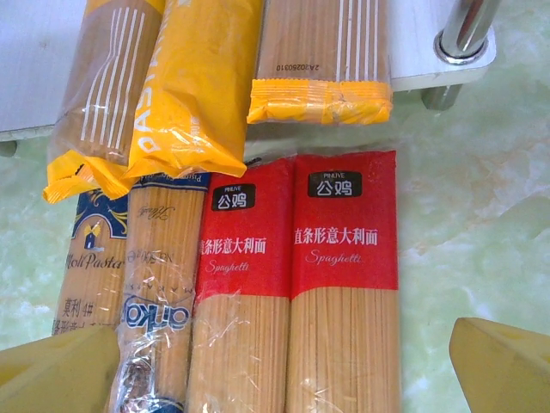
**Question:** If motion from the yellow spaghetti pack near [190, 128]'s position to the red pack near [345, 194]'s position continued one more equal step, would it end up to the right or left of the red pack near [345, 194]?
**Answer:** Right.

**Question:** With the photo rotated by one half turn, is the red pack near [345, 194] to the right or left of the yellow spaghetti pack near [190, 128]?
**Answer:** Left.

